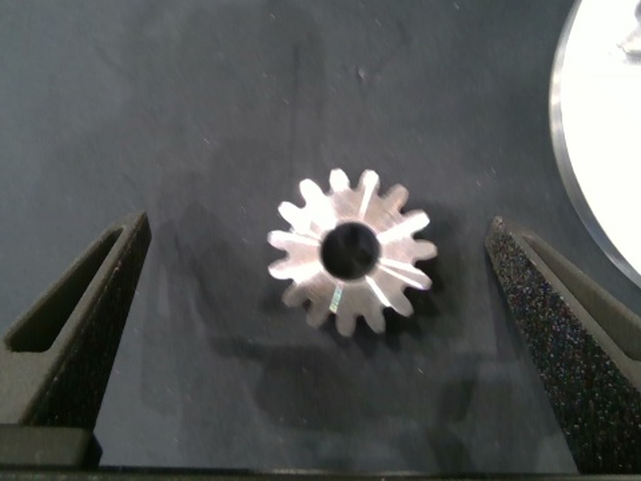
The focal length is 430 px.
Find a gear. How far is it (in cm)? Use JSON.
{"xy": [353, 249], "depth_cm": 12.1}
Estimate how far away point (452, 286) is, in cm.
12.9
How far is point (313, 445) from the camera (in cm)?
13.4
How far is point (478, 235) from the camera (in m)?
0.129
